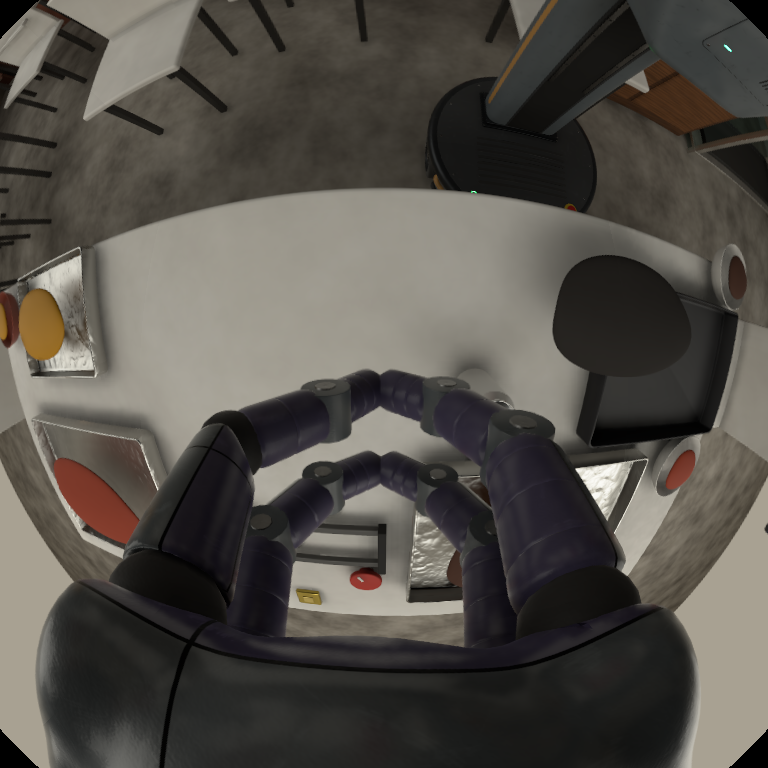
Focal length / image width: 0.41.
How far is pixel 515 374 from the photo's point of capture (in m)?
0.45

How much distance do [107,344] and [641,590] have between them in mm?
4260

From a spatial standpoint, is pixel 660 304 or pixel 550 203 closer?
pixel 660 304

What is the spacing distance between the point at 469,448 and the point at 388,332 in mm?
347

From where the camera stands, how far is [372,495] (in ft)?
1.73

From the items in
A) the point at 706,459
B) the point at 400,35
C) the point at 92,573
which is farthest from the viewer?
the point at 92,573

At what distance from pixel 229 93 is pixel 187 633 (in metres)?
1.65

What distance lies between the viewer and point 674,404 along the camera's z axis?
1.485ft

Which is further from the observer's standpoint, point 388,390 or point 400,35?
point 400,35

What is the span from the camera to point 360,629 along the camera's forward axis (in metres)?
1.94

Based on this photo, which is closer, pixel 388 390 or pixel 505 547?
pixel 505 547

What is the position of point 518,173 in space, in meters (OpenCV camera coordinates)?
(0.407, -0.637, 0.730)

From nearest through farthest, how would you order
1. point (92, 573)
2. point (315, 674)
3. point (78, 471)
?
point (315, 674) → point (78, 471) → point (92, 573)

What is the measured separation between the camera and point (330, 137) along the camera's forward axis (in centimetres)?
91.3

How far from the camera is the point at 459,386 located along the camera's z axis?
0.391 ft

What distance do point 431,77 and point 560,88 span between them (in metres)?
0.70

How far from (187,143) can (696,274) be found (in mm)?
1787

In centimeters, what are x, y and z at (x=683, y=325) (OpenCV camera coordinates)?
(47.0, -9.2, 32.1)

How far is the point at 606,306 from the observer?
31.9 centimetres

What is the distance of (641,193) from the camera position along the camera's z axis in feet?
2.95

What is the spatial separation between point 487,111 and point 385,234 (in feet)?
2.39

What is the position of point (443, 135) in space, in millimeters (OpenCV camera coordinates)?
(175, -732, 701)

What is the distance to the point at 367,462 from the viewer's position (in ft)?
0.49
